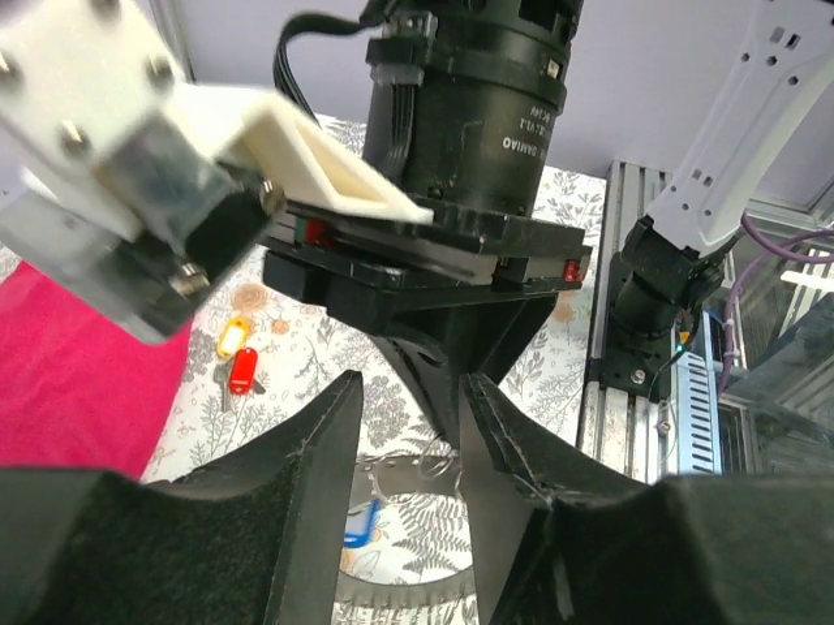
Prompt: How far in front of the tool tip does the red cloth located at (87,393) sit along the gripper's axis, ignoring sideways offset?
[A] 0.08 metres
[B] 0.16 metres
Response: [B] 0.16 metres

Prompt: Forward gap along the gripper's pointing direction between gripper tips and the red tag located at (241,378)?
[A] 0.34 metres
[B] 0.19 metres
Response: [B] 0.19 metres

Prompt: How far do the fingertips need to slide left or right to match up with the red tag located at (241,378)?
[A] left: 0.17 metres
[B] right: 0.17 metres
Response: [A] left: 0.17 metres

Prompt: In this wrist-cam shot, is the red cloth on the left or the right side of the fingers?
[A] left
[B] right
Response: [A] left

